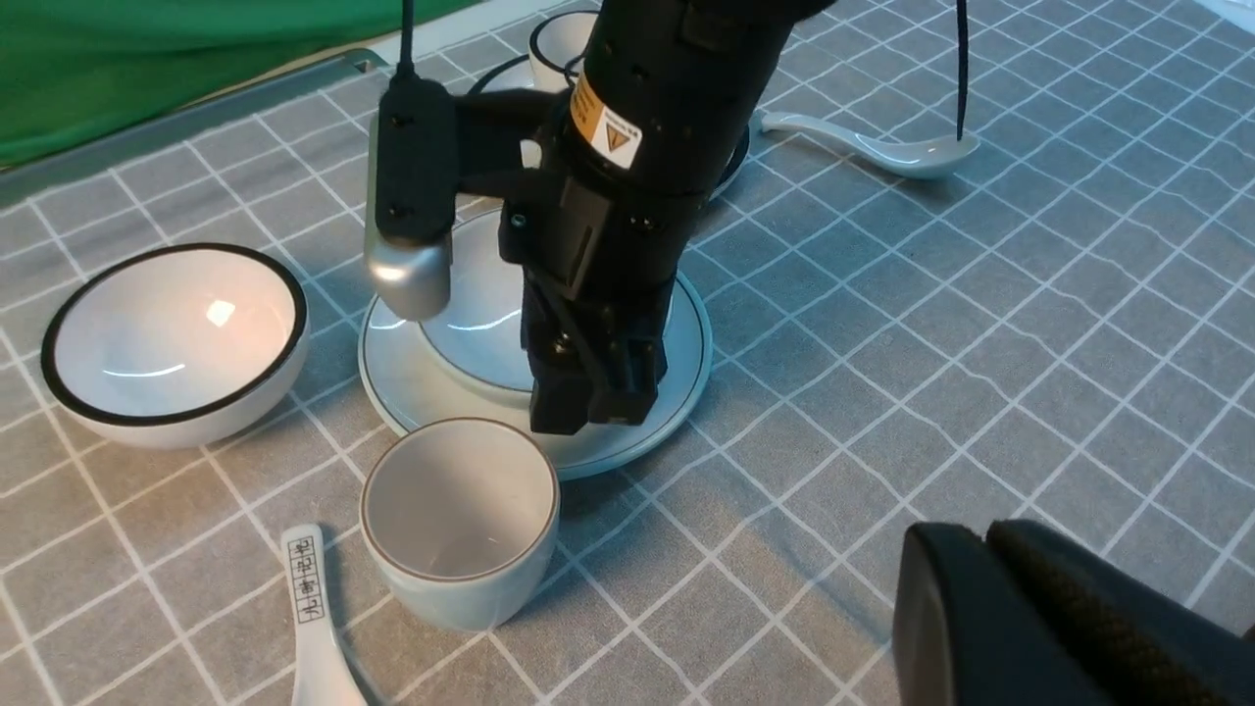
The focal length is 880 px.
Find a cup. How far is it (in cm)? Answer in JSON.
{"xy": [459, 491], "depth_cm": 35.9}
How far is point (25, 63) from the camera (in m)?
0.524
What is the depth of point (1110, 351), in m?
0.500
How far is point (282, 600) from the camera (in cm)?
37.5
